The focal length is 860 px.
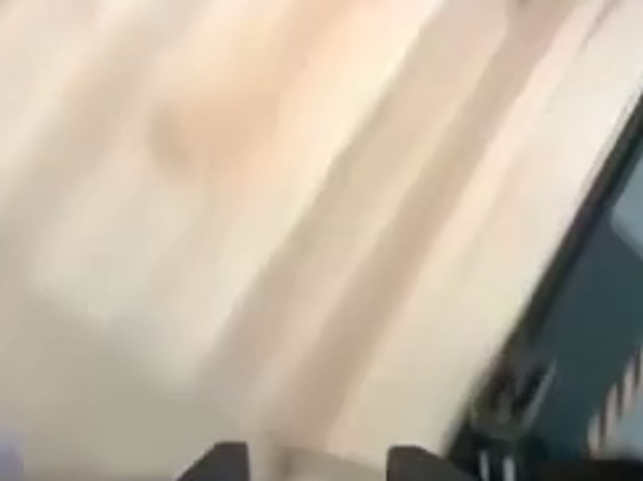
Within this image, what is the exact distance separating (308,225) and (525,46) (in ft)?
0.605

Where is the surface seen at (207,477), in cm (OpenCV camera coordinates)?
(-1.2, 2.6, 9.0)

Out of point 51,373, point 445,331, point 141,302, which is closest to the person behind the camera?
point 51,373

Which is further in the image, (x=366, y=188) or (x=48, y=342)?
(x=366, y=188)

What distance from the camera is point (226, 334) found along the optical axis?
431 mm

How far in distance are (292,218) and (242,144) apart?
0.153 feet

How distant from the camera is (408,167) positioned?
0.492m

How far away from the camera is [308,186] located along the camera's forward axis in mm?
463

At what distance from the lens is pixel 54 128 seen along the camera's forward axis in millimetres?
406

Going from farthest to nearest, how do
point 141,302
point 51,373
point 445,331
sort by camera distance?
point 445,331, point 141,302, point 51,373

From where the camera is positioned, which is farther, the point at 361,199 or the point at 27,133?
the point at 361,199

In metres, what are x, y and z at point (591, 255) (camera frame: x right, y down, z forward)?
(0.163, 0.010, 0.540)

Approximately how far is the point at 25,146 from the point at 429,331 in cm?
23.7

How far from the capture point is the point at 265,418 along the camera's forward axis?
0.434m

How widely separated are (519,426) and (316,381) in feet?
0.349

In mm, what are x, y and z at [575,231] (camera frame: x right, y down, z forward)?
(152, -4, 539)

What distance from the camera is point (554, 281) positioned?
0.526 m

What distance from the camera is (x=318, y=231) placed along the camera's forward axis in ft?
1.515

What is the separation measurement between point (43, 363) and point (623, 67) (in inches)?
16.09

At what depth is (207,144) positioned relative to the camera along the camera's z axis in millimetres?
440

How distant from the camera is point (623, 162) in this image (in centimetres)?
56.3

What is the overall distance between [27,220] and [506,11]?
309 millimetres
